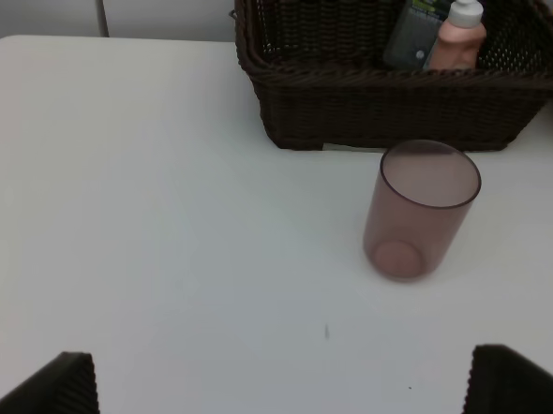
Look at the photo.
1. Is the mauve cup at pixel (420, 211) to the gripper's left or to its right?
right
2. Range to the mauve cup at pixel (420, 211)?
37.8 centimeters
